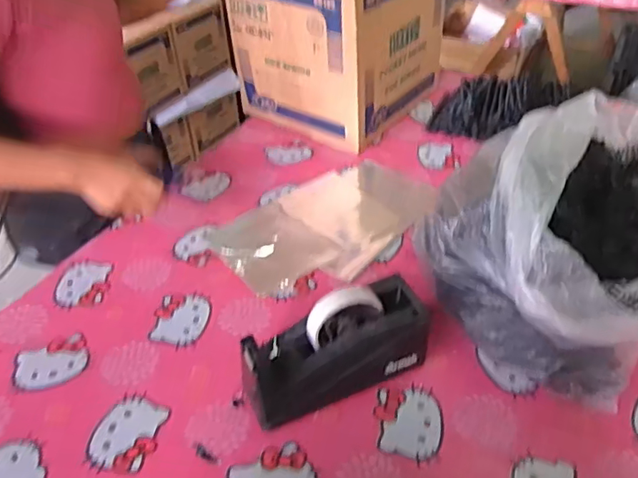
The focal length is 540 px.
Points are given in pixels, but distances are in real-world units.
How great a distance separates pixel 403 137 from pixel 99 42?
1.771ft

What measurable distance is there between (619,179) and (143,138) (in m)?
0.860

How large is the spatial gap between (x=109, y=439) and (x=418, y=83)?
833mm

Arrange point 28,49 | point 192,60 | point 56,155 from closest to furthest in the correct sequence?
point 28,49
point 56,155
point 192,60

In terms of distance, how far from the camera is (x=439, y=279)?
2.072ft

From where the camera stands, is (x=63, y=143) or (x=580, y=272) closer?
(x=580, y=272)

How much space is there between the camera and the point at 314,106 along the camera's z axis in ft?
3.178

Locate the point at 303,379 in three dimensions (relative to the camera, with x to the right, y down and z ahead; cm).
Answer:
(-1.6, 14.5, 55.9)

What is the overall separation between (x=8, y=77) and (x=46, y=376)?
0.422 meters

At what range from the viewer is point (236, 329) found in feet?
2.269

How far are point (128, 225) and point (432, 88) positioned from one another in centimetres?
66.4

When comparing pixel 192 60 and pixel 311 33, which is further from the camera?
pixel 192 60

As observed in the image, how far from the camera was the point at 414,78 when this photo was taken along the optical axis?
3.455 ft

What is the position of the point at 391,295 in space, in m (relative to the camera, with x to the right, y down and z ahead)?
(0.083, 0.064, 0.611)

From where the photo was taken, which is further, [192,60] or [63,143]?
[192,60]

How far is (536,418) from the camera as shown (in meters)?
0.572

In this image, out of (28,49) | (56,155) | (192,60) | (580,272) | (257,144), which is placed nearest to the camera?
(580,272)

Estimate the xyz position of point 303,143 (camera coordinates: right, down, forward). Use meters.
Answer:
(-0.028, -0.179, 1.018)

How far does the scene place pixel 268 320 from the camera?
0.700 metres

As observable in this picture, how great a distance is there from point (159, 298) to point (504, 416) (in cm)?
46.6

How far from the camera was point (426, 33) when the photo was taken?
1.025m

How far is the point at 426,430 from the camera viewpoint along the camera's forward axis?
57.3 centimetres

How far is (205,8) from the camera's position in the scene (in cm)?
219.1
